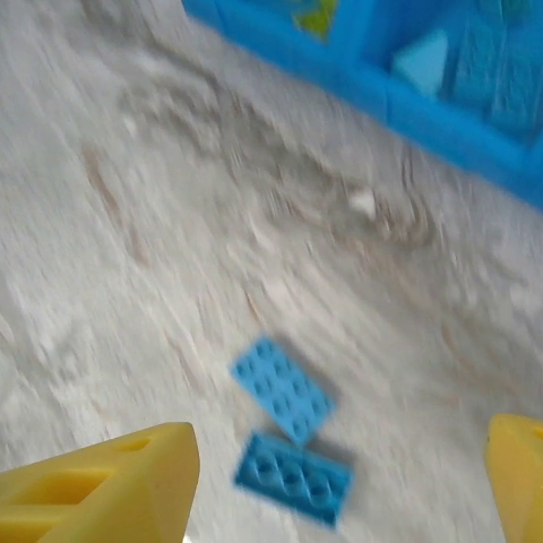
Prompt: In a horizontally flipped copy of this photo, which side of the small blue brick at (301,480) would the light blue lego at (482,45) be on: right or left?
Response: Left

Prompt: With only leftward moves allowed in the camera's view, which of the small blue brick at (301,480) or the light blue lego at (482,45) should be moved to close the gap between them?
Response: The light blue lego

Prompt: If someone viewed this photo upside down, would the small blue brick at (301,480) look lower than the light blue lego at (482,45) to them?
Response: No

